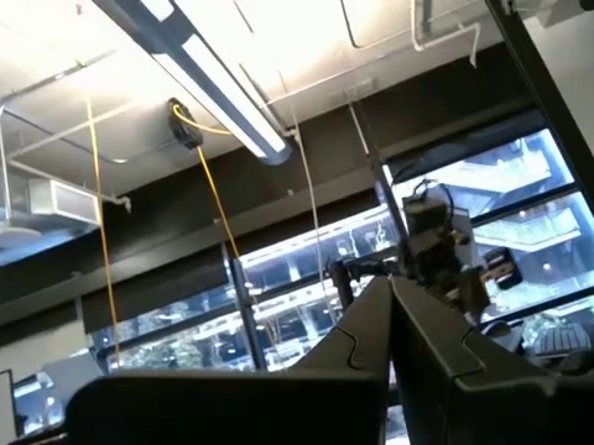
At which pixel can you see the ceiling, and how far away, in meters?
[324,52], 2.847 meters

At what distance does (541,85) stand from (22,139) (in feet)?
10.355

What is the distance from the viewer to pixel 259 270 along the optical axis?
363.0 cm

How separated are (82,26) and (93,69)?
297mm

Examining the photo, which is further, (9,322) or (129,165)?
(9,322)

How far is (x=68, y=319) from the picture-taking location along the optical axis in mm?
3880

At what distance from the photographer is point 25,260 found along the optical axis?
12.696ft

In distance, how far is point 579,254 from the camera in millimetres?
3091

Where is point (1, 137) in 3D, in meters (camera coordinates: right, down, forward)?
(-1.908, -0.550, 2.813)

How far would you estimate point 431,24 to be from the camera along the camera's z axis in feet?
9.385

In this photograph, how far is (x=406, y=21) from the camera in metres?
2.800

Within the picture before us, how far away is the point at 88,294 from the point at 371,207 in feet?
8.876

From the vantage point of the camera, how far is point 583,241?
3.098 meters

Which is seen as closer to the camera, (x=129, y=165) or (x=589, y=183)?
(x=589, y=183)

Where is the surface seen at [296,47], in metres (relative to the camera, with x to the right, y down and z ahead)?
(0.003, -1.184, 2.732)

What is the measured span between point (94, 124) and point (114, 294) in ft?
5.372

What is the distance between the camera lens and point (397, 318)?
0.084m

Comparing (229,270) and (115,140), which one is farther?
(229,270)
